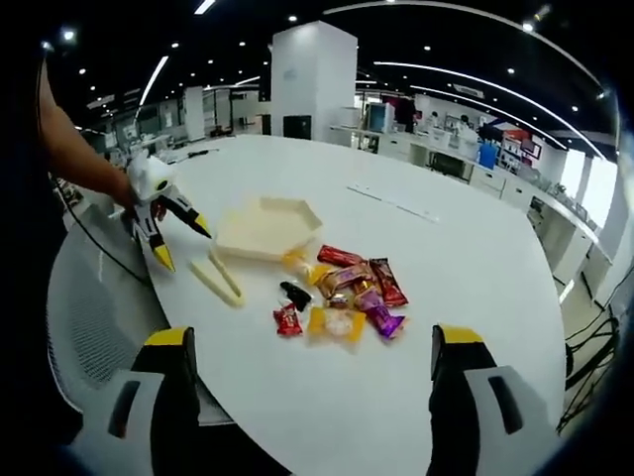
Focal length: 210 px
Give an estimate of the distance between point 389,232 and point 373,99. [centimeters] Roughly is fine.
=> 704
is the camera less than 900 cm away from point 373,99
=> Yes
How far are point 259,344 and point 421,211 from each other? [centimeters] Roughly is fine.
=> 52
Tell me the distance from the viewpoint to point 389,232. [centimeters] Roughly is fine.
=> 44
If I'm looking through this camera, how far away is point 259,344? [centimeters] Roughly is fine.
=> 23
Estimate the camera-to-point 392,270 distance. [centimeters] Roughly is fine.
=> 34
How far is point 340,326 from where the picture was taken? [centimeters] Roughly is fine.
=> 24
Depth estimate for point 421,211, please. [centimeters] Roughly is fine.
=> 53
